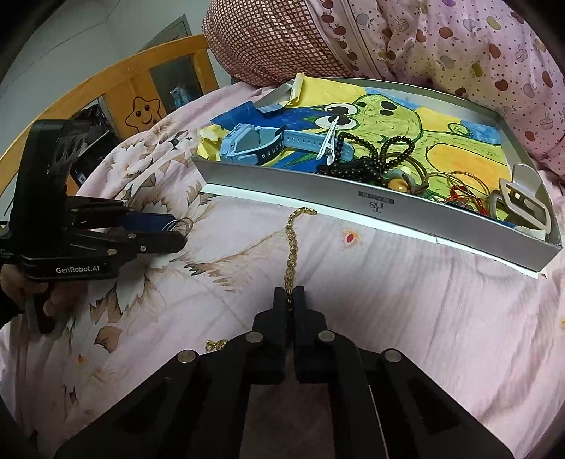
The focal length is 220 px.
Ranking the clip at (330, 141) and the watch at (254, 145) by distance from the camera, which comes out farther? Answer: watch
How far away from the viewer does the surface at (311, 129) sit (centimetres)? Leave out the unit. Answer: 24.0
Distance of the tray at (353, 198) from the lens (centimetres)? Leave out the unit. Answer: 13.8
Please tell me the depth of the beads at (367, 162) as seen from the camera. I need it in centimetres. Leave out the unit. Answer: 17.1
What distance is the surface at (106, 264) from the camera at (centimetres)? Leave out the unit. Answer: 10.3
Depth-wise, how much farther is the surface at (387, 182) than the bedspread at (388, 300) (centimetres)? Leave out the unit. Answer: 4.1
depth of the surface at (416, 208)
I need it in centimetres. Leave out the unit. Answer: 11.5
